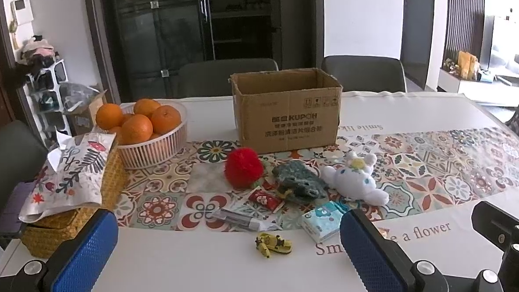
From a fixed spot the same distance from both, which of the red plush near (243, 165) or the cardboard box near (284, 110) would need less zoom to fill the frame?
the cardboard box
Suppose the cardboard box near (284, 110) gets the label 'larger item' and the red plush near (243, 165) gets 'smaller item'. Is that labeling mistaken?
no
